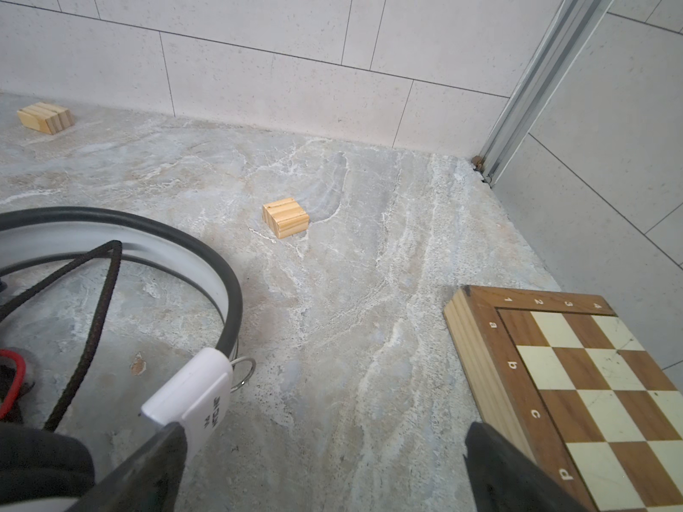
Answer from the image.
### which of point 586,213 and point 372,420 does the camera see from farther away
Point 586,213

### How much extra depth does point 338,79 have over point 657,384?
0.202 m

### When you look at this picture and think about how far things are from the camera, which would you say is nearer, point 231,152 or point 110,433?
Point 110,433

### How far do you reckon point 657,384 is from point 586,213?
0.214 m

### What is the direct line distance between point 110,433 and point 372,420?
0.137 m

### Measure how far point 589,456 and point 338,79 are from each other.
0.415 m

### Has point 589,456 got more than 0.08 m of space between it and the camera? Answer yes or no.
Yes

